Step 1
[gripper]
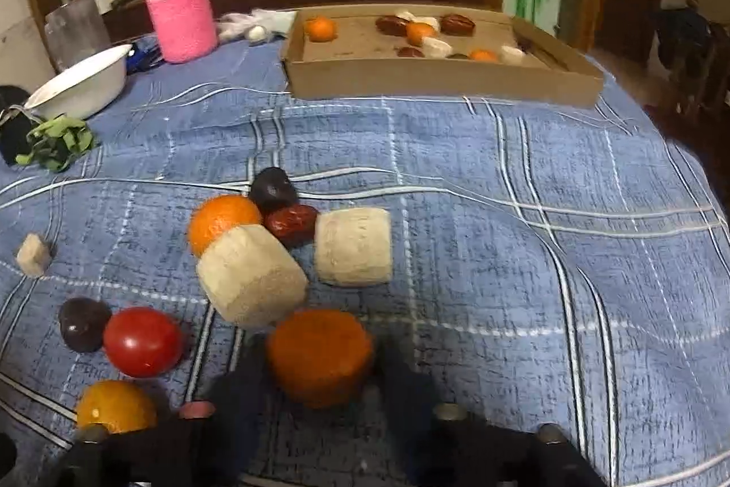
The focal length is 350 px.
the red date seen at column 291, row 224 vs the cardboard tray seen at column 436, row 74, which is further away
The cardboard tray is further away.
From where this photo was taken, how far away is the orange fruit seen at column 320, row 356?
It's about 10.3 centimetres away.
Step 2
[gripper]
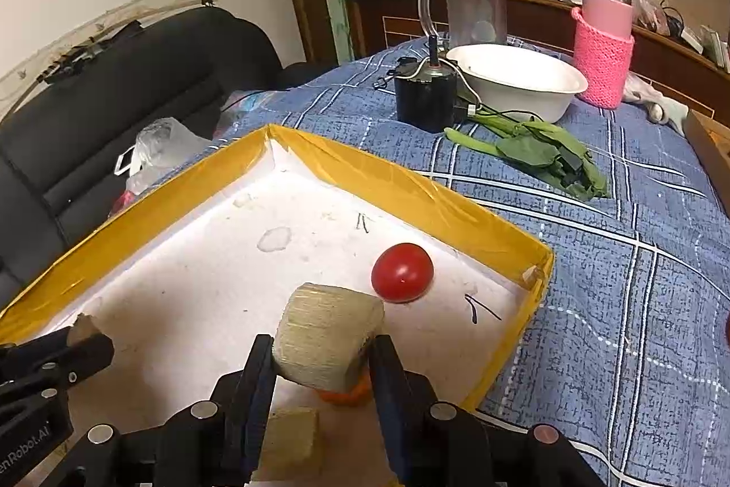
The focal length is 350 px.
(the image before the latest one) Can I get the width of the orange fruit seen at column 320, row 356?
About 3.4 centimetres, judging by the image.
